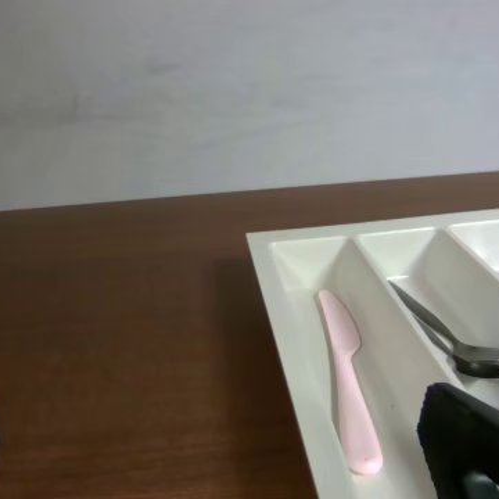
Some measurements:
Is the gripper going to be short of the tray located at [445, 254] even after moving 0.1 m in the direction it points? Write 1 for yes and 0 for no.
1
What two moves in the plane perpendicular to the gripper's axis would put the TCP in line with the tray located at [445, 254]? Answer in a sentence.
The sideways and vertical offset from the gripper's axis to the tray located at [445, 254] is 208 mm right and 105 mm down.
